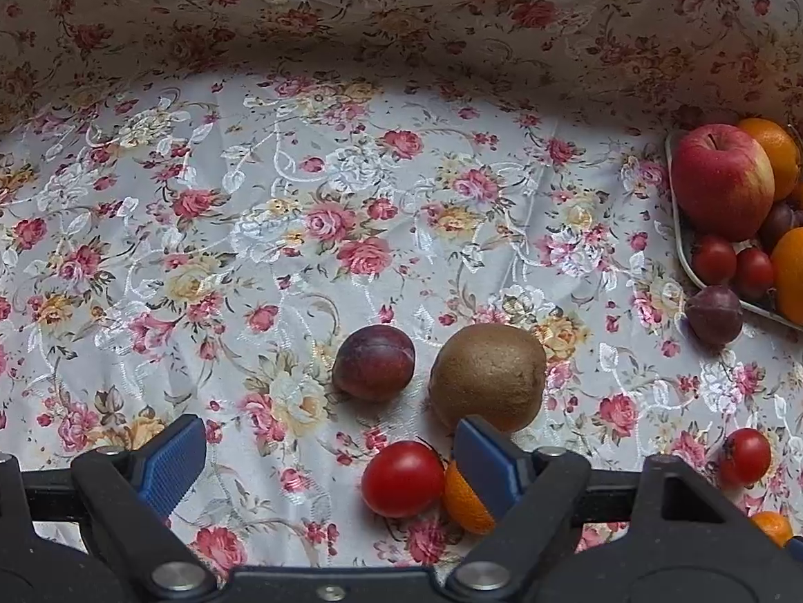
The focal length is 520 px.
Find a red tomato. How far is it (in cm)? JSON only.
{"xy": [403, 478], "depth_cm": 20.7}
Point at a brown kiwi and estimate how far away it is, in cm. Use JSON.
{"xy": [491, 369], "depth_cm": 21.1}
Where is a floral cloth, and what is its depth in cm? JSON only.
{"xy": [119, 131], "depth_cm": 32.2}
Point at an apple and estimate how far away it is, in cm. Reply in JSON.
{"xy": [721, 175], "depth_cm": 23.8}
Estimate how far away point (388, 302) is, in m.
0.269
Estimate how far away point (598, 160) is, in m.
0.308
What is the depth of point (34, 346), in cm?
25.4
